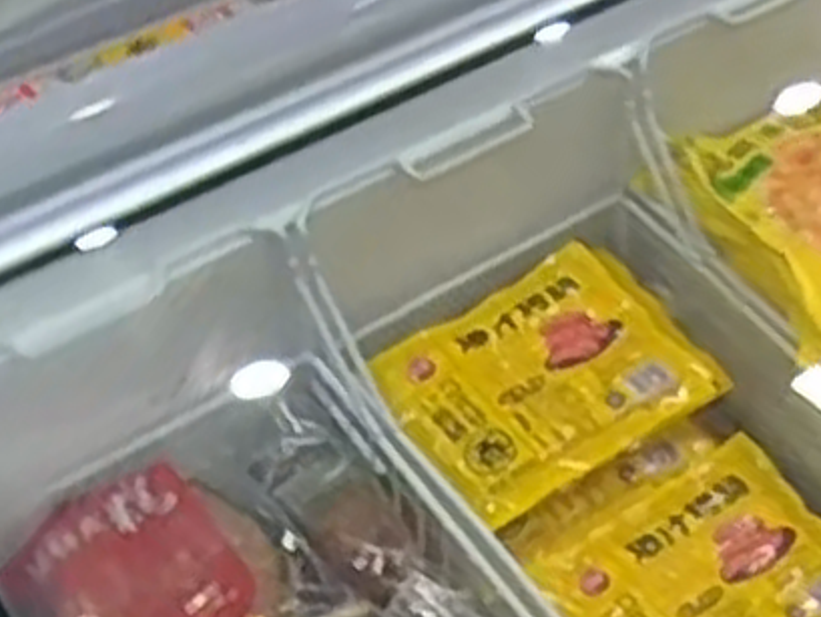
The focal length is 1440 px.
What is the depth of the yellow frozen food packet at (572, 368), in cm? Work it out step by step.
Edges: (421, 450), (661, 304)
Actual size ≈ 19.8 cm
Size in the image = √((661 − 421)² + (450 − 304)²) = 281 px
Depth = focal length × actual size ÷ size in the image = 1440 × 19.8 ÷ 281 = 101.5 cm
